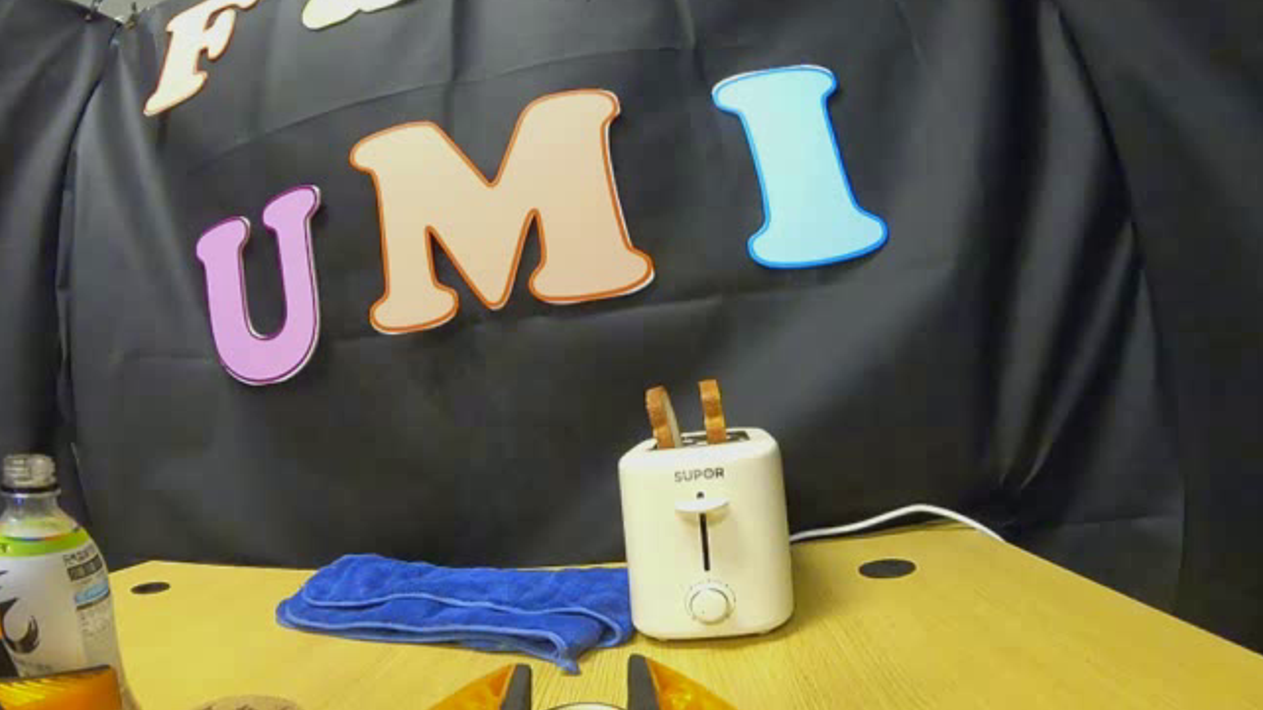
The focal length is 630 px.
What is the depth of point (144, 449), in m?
0.924
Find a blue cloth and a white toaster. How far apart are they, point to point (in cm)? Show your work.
Blue cloth: at (374, 598), depth ≈ 54.4 cm
White toaster: at (707, 514), depth ≈ 43.8 cm
Offset across the image ≈ 31.1 cm
Depth offset = 54.4 - 43.8 = 10.6 cm
Total distance = √(offset across the image² + depth offset²) = √(31.1² + 10.6²) = 32.9 cm
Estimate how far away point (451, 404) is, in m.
0.821
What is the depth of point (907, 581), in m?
0.497
